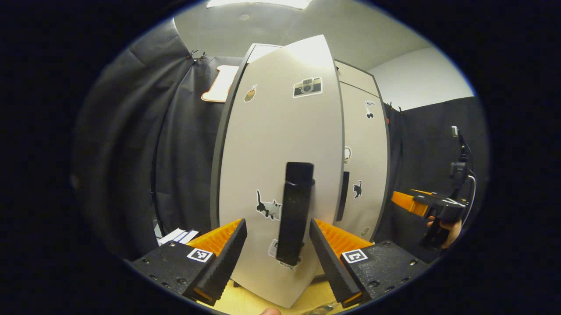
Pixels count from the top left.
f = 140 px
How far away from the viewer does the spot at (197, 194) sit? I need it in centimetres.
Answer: 55.6 cm
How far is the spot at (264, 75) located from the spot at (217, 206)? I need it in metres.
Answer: 0.329 m
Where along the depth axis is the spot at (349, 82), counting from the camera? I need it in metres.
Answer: 0.363 m
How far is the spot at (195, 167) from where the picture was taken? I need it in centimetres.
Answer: 55.9 cm
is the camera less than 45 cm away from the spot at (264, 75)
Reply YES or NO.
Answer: YES
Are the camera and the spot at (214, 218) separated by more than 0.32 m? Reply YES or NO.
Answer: NO
